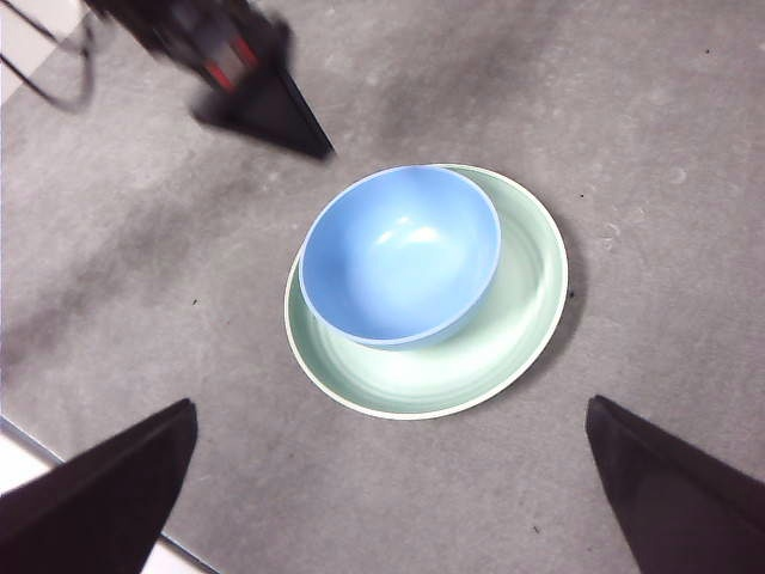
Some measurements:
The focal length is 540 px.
Q1. I need to center on the green plate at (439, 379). Shift left or right?
A1. right

Q2. From the camera, how far is the green plate, in cm?
A2. 35.8 centimetres

Q3. Along the approach vector, what's the offset from the TCP to the blue bowl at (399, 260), in cm?
A3. 28.8 centimetres

Q4. Which side of the fingers is the blue bowl on, and how far over, in cm?
A4. 0.6 centimetres to the right

